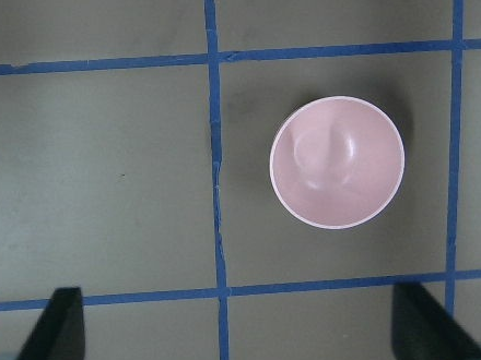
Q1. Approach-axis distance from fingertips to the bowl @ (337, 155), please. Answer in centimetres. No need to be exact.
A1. Approx. 33 cm.

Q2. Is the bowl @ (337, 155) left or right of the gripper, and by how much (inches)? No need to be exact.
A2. 5 in right.

